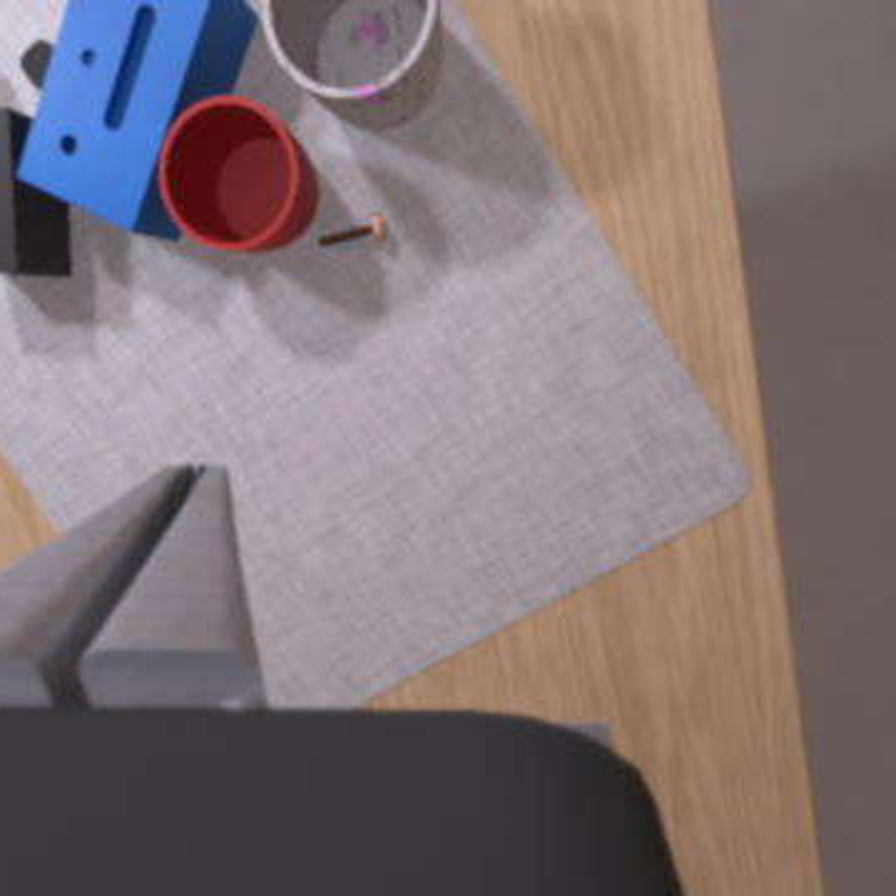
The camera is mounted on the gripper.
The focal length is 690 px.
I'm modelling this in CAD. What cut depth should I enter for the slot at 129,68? 0.8 cm.
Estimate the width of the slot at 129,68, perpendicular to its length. 1.0 cm.
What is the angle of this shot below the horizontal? 77°.
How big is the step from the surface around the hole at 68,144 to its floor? 1.0 cm.
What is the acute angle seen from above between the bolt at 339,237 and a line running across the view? 11°.
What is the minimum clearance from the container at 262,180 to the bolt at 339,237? 0.8 cm.
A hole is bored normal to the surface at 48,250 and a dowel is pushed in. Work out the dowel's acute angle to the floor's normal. 90°.
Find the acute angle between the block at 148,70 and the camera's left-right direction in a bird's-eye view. 64°.
